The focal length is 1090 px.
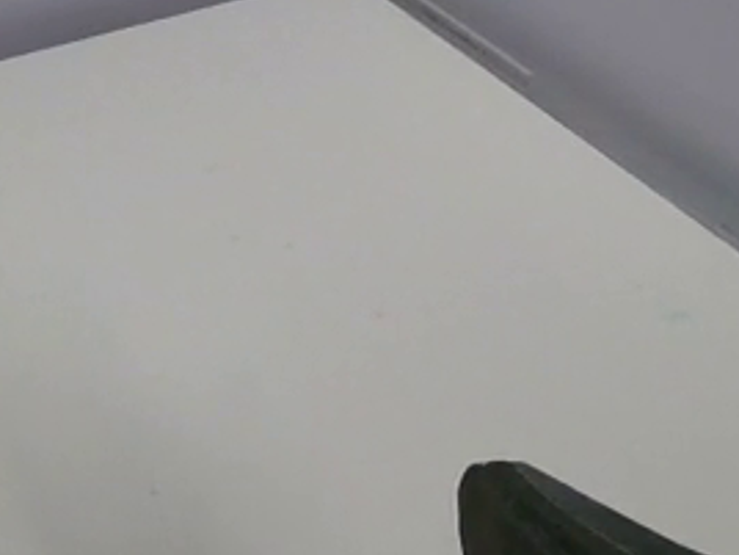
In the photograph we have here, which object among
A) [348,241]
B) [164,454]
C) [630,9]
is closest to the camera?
[164,454]

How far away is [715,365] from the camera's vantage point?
2.046ft

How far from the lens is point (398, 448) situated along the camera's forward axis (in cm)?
54.6

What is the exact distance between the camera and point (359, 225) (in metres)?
0.681

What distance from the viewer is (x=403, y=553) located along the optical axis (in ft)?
1.638

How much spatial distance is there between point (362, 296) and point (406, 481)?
13.5cm

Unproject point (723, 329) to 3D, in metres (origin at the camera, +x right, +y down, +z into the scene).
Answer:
(0.193, 0.030, 0.647)

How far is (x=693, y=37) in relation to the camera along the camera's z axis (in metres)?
0.738

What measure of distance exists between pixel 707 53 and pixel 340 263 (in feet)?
0.897

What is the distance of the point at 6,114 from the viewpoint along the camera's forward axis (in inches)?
28.71

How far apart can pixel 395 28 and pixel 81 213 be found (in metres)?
0.331

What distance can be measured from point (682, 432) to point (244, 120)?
1.162 feet

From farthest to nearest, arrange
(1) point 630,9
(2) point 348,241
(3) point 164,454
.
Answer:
1. (1) point 630,9
2. (2) point 348,241
3. (3) point 164,454

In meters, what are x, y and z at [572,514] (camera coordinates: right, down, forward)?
(0.021, 0.025, 0.120)

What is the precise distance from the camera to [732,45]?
718 mm

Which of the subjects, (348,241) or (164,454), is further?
(348,241)

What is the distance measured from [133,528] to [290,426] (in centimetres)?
10.0

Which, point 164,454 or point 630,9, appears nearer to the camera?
point 164,454

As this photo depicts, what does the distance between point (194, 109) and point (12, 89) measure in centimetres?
13.3

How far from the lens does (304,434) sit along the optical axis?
0.545 m

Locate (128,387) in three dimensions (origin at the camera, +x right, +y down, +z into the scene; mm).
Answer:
(-126, 57, 552)

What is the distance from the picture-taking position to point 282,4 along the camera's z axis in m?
0.891
